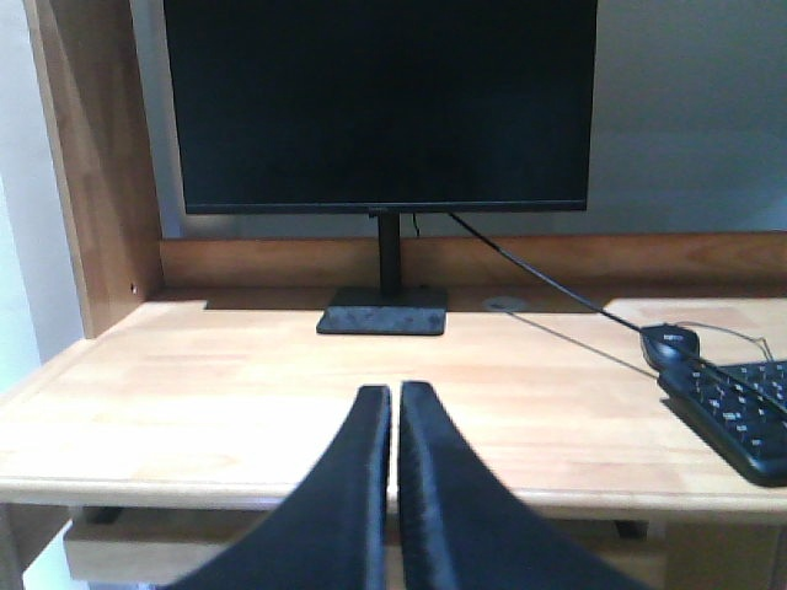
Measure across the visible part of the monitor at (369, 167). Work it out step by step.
Real span ≈ 53.3 cm
Opposite edges: (181, 167), (588, 167)
Apparent span = 588 - 181 = 407 px
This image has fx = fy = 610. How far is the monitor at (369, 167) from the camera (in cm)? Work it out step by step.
Depth = focal length · real span / apparent span = 610 · 53.3 / 407 = 79.9 cm
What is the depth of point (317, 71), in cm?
78.1
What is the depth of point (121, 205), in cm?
88.3
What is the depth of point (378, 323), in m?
0.830
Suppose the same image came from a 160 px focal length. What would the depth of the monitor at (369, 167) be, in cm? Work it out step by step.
Depth = focal length · real span / apparent span = 160 · 53.3 / 407 = 21.0 cm
